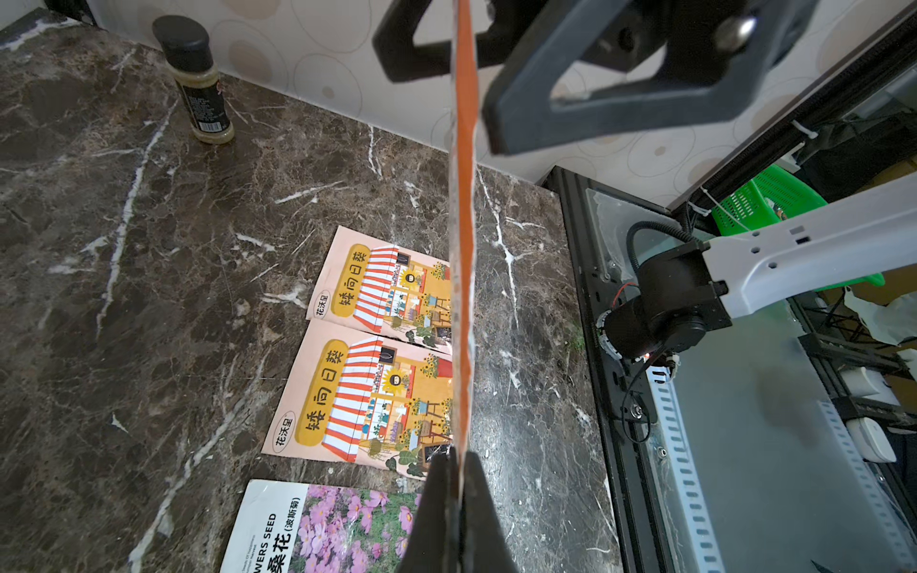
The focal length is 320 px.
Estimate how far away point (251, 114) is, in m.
0.409
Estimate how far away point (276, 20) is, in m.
0.437
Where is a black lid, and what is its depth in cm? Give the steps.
Position in the image: (183, 37)
Endpoints: (164, 53), (206, 31)
Size in the image = sqrt((206 - 164)**2 + (53 - 31)**2) = 47 px
Physical size ~ 4.0 cm
Distance from the camera = focal length * physical size / size in the image = 320 * 4.0 / 47 = 27.2 cm
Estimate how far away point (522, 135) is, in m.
0.079
